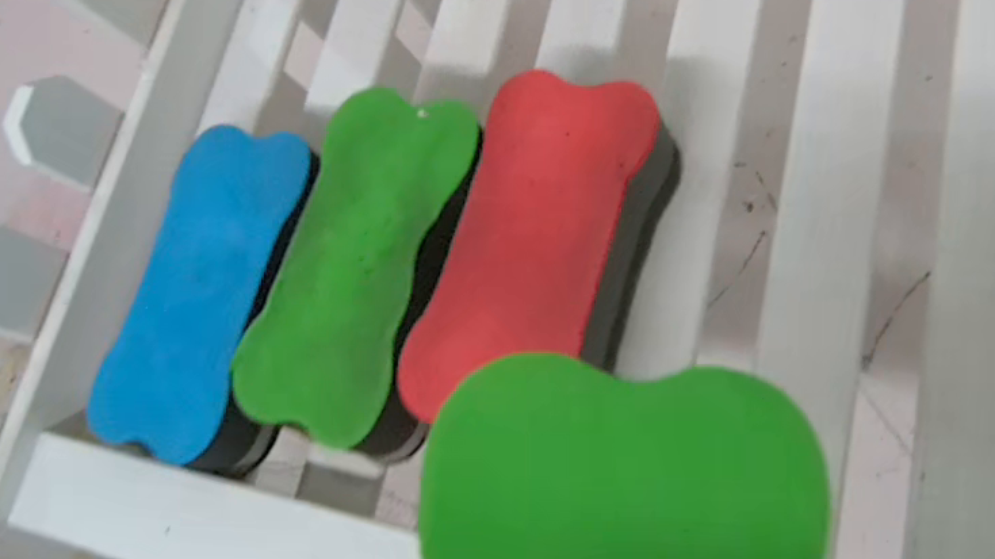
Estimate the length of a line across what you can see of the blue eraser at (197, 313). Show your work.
Actual size ~ 7.2 cm
Edge pixels: (174, 463), (227, 126)
Apparent size = sqrt((227 - 174)**2 + (463 - 126)**2) = 341 px
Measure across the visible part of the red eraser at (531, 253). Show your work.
Actual size ~ 3.5 cm
Edge pixels: (458, 226), (627, 288)
Apparent size = sqrt((627 - 458)**2 + (288 - 226)**2) = 180 px
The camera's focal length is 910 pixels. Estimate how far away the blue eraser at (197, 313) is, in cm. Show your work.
Depth = focal length * actual size / apparent size = 910 * 7.2 / 341 = 19.2 cm
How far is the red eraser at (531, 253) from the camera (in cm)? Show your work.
Depth = focal length * actual size / apparent size = 910 * 3.5 / 180 = 17.7 cm
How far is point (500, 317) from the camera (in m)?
0.171
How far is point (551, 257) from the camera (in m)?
0.172
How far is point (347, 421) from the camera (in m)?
0.175
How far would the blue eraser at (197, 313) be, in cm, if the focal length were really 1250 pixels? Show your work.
Depth = focal length * actual size / apparent size = 1250 * 7.2 / 341 = 26.4 cm
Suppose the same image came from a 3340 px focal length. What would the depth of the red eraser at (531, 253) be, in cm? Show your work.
Depth = focal length * actual size / apparent size = 3340 * 3.5 / 180 = 64.9 cm
